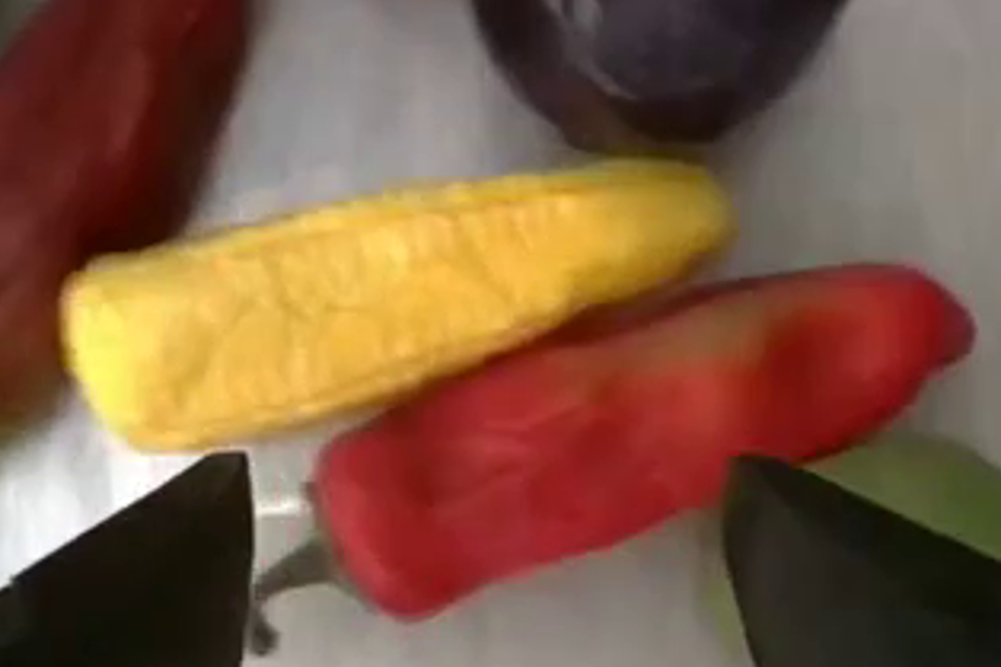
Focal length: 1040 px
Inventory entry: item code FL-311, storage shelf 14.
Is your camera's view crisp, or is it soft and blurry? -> The view is soft and blurry, with little fine detail.
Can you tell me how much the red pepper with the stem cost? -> I can't tell what it cost, because a photo doesn't show its price.
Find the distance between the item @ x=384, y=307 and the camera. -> 162 mm
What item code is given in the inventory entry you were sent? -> The item code in the entry is FL-311.
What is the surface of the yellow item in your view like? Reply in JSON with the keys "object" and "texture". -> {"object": "yellow item", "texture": "bumpy"}
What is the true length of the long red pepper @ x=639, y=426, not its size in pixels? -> 110 mm
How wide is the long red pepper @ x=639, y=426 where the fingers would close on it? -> 34 mm
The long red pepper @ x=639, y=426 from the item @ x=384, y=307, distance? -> 44 mm
